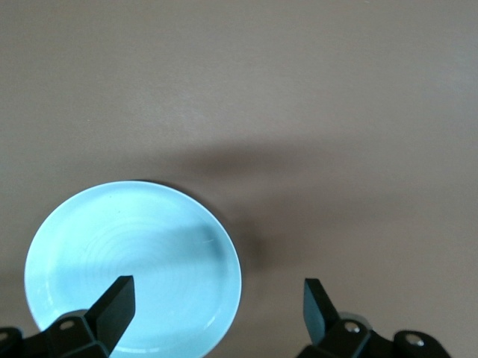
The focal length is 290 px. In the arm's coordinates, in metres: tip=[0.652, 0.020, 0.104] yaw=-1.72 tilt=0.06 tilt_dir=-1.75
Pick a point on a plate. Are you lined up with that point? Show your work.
Plate: at (134, 261)
Where the gripper would land: (221, 234)
Gap right in the image ≈ -0.081 m
Gap up in the image ≈ -0.025 m
Image right, in the arm's axes = (cos(yaw), sin(yaw)) = (cos(-1.72), sin(-1.72)) = (-0.149, -0.989)
Image up, in the arm's axes = (-sin(yaw), cos(yaw)) = (0.989, -0.149)
Move = gap right × image right + gap up × image up = -0.081 × (-0.149, -0.989) + (-0.025) × (0.989, -0.149) = (-0.013, 0.084) m
Goal = tip + move = (0.652, 0.020) + (-0.013, 0.084) = (0.639, 0.104) m
Length of the move = √((-0.013)² + 0.084²) = 0.085 m
Lined up (within 0.02 m)? 0.085 ≥ 0.02, so no
